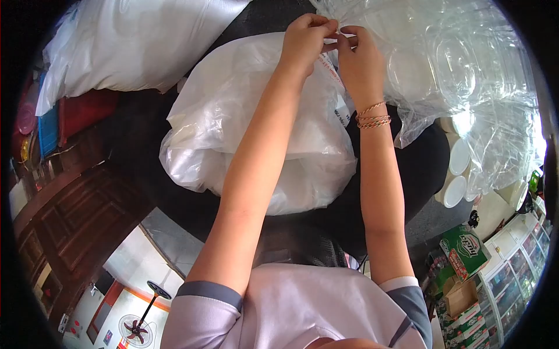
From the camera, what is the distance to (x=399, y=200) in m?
0.235

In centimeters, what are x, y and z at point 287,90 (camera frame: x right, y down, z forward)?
(0.5, -11.2, 20.5)

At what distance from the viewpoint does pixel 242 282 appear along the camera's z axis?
7.49 inches

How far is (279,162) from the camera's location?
26.0 centimetres

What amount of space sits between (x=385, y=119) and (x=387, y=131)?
0.066 ft

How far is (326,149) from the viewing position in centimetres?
26.5

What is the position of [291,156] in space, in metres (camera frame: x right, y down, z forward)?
(0.013, -0.037, 0.280)

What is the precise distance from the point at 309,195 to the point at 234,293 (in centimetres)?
27.2

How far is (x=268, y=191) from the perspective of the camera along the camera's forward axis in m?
0.267

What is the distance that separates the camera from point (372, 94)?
195mm

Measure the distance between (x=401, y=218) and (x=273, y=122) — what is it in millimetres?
246

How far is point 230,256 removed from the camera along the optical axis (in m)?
0.193

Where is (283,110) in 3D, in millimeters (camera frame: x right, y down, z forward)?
(1, -89, 217)

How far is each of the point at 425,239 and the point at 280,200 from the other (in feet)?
3.762

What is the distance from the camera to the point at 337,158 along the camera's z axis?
0.912 feet

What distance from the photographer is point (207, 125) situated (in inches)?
8.80
